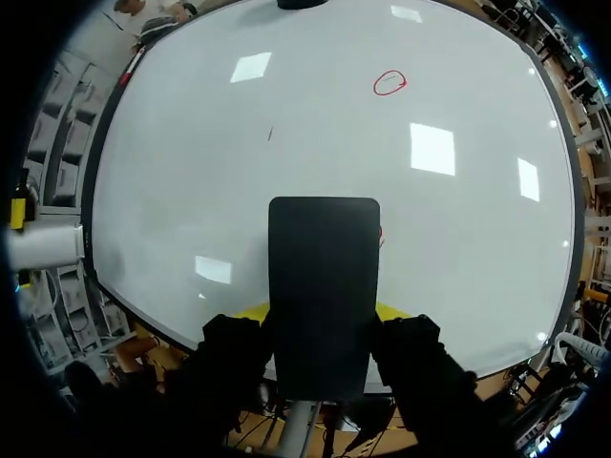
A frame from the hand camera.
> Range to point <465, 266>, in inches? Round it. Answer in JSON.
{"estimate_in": 6}
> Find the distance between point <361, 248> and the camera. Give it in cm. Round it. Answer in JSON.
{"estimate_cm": 8}
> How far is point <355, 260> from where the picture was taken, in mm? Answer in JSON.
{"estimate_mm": 83}
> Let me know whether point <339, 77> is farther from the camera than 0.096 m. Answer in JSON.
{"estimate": true}
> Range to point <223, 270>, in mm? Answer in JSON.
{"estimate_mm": 171}
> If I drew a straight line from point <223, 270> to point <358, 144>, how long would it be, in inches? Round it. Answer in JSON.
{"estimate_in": 6}
